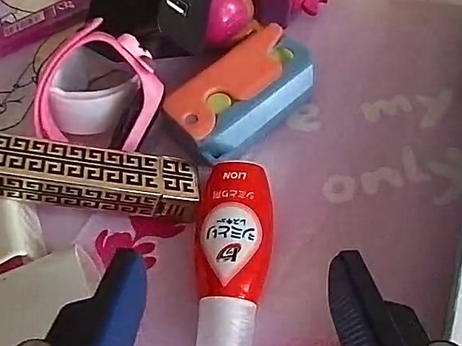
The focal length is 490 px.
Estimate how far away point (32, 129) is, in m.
0.223
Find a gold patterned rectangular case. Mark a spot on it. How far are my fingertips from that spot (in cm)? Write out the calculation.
Where the fingertips would meet: at (236, 267), depth ≈ 12.9 cm
Gold patterned rectangular case: at (28, 169), depth ≈ 16.4 cm
Forward = object depth - fingertip depth = 16.4 - 12.9 = 3.5 cm
Right of the fingertips ≈ -7.4 cm
Down from the fingertips ≈ -2.4 cm
Total distance = √(forward² + right² + down²) = √(3.5² + (-7.4)² + (-2.4)²) = 8.5 cm
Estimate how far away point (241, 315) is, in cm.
15.2
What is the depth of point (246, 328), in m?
0.151
